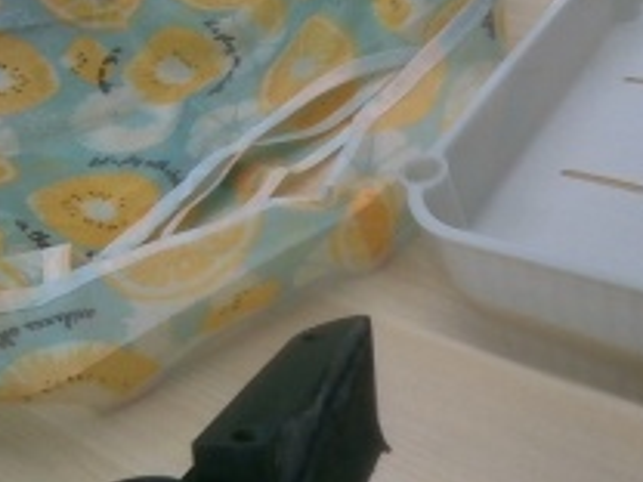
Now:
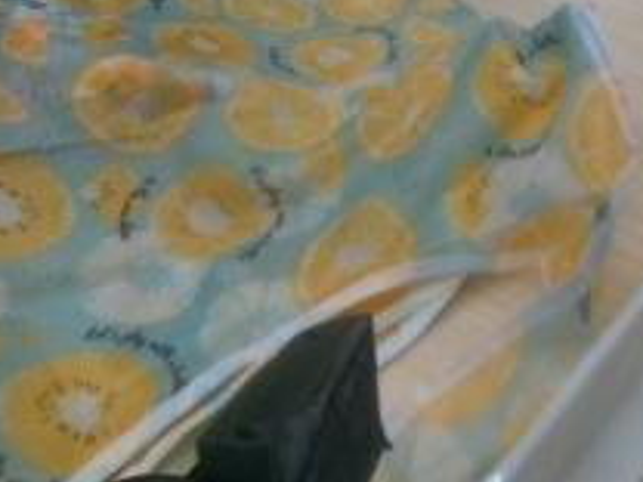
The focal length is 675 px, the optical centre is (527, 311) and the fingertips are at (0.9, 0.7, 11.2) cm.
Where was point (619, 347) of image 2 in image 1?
[526, 59]
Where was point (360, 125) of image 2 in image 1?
out of view
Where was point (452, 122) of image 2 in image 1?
out of view
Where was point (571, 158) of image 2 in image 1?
out of view
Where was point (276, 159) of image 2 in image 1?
[225, 13]
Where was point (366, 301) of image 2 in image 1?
[321, 97]
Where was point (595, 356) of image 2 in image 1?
[505, 67]
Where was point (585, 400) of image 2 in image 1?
[504, 96]
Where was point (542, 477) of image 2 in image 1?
[480, 160]
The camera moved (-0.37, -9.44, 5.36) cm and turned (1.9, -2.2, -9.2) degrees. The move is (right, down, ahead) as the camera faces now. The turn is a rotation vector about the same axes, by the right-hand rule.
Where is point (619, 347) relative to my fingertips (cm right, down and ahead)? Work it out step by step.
In image 1: (526, 59)
Lens distortion: small
Without the rotation = (526, 59) rotated by (-1.9, 2.2, 9.2) degrees = (590, 89)
Parallax in y = 89 - 347 = -258 px
Pixels from centre = 89 - 311 = -222 px
Depth = (focal length * move down - pixels from centre * move ahead) / parallax = (675 * (-9.44) - (-222) * 5.36) / (-258) = (-6372 - (-1189.92)) / (-258) = -5182.08 / (-258) = 20.1 cm
Right of the camera = (x - centre x) * depth / focal length = (619 - 527) * 20.1 / 675 = 2.7 cm
Down from the camera = (y - centre y) * depth / focal length = (347 - 311) * 20.1 / 675 = 1.1 cm
From the fingertips = (right, down, depth) - fingertips = (2.7, 1.1, 20.1) - (0.9, 0.7, 11.2) = (1.8, 0.4, 8.9) cm
Between the fingers? no
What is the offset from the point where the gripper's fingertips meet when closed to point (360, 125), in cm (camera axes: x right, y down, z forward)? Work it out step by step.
In image 1: out of view, so can't triangulate
Estimated depth ≈ 30.0 cm
Right of the camera = (x - centre x) * depth / focal length = (360 - 527) * 30.0 / 675 = -7.4 cm
Down from the camera = (y - centre y) * depth / focal length = (125 - 311) * 30.0 / 675 = -8.3 cm
From the fingertips = (right, down, depth) - fingertips = (-7.4, -8.3, 30.0) - (0.9, 0.7, 11.2) = (-8.3, -9.0, 18.8) cm
Between the fingers? no
